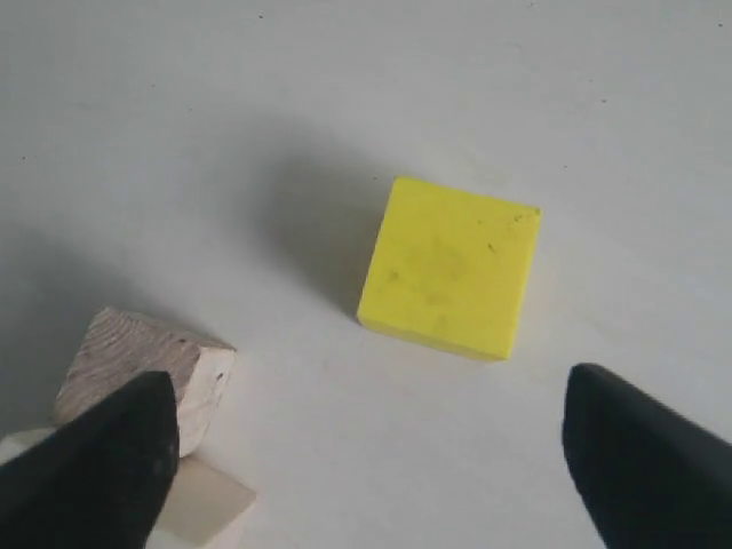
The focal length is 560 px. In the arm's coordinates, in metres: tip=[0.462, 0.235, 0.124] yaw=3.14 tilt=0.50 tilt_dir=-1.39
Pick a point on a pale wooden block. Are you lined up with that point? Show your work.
Pale wooden block: at (126, 343)
Where the gripper would land: (392, 366)
Offset right in the picture ≈ -0.108 m
Offset up in the picture ≈ 0.010 m
Picture right, in the arm's axes = (cos(yaw), sin(yaw)) = (cos(3.14), sin(3.14)) = (-1.000, 0.002)
Picture up, in the arm's axes = (-sin(yaw), cos(yaw)) = (-0.002, -1.000)
Move = offset right · picture right + offset up · picture up = -0.108 · (-1.000, 0.002) + 0.010 · (-0.002, -1.000) = (0.108, -0.010) m
New position = tip + move = (0.462, 0.235) + (0.108, -0.010) = (0.570, 0.225) m
Distance to move = √(0.108² + (-0.010)²) = 0.108 m
Lined up (within 0.02 m)? 0.108 ≥ 0.02, so no
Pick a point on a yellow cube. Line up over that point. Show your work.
Yellow cube: at (451, 262)
Where the gripper would land: (392, 366)
Offset right in the picture ≈ 0.025 m
Offset up in the picture ≈ 0.044 m
Picture right, in the arm's axes = (cos(yaw), sin(yaw)) = (cos(3.14), sin(3.14)) = (-1.000, 0.002)
Picture up, in the arm's axes = (-sin(yaw), cos(yaw)) = (-0.002, -1.000)
Move = offset right · picture right + offset up · picture up = 0.025 · (-1.000, 0.002) + 0.044 · (-0.002, -1.000) = (-0.025, -0.044) m
New position = tip + move = (0.462, 0.235) + (-0.025, -0.044) = (0.437, 0.191) m
Distance to move = √((-0.025)² + (-0.044)²) = 0.051 m
Lined up already (within 0.02 m)? 0.051 ≥ 0.02, so no
